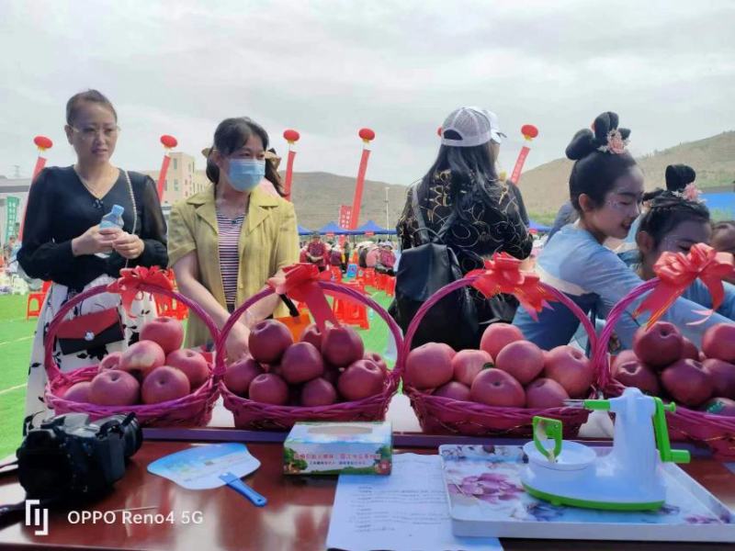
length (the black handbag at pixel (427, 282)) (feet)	1.6
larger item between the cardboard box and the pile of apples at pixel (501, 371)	pile of apples
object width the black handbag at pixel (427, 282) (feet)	0.8
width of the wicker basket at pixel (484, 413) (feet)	1.2
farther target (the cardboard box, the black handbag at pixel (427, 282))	black handbag
